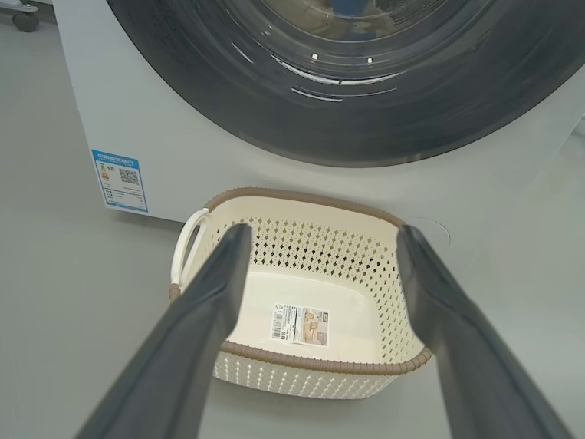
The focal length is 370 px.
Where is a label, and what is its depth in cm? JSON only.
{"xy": [301, 323], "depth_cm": 51.5}
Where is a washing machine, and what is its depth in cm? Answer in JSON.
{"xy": [363, 58], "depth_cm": 41.1}
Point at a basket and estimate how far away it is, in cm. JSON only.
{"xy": [321, 298], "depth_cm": 55.3}
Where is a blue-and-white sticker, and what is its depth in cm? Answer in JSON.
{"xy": [117, 168], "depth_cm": 52.3}
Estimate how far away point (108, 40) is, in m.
0.396
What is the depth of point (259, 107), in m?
0.397
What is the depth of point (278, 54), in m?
0.398
